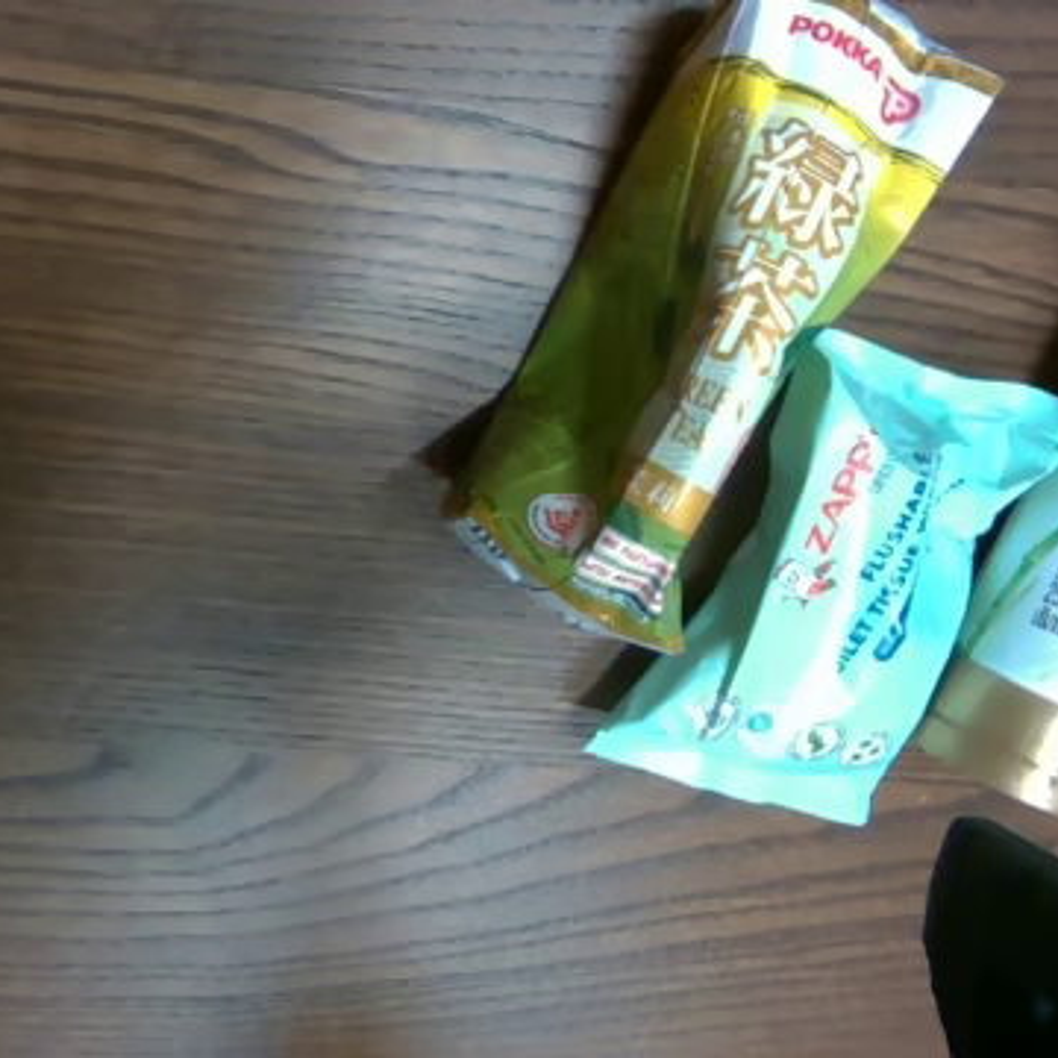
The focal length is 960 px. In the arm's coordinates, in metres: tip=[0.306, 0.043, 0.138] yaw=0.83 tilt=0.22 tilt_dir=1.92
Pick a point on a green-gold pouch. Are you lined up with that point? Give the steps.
Green-gold pouch: at (733, 327)
Where the gripper would land: (349, 512)
Error right in the picture: about 0.067 m
Error up in the picture: about 0.049 m
Picture right, in the arm's axes = (cos(yaw), sin(yaw)) = (cos(0.83), sin(0.83)) = (0.675, 0.738)
Picture up, in the arm's axes = (-sin(yaw), cos(yaw)) = (-0.738, 0.675)
Move = error right * picture right + error up * picture up = 0.067 * (0.675, 0.738) + 0.049 * (-0.738, 0.675) = (0.009, 0.083) m
Target = tip + move = (0.306, 0.043) + (0.009, 0.083) = (0.315, 0.126) m
Length of the move = sqrt(0.009^2 + 0.083^2) = 0.083 m
Lined up (within 0.02 m)? 0.083 >= 0.02, so no
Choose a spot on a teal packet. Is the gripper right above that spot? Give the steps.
Teal packet: at (850, 574)
Where the gripper would land: (349, 512)
Error right in the picture: about 0.112 m
Error up in the picture: about -0.007 m
Picture right, in the arm's axes = (cos(yaw), sin(yaw)) = (cos(0.83), sin(0.83)) = (0.675, 0.738)
Picture up, in the arm's axes = (-sin(yaw), cos(yaw)) = (-0.738, 0.675)
Move = error right * picture right + error up * picture up = 0.112 * (0.675, 0.738) + (-0.007) * (-0.738, 0.675) = (0.081, 0.078) m
Target = tip + move = (0.306, 0.043) + (0.081, 0.078) = (0.387, 0.121) m
Length of the move = sqrt(0.081^2 + 0.078^2) = 0.112 m
Lined up (within 0.02 m)? 0.112 >= 0.02, so no
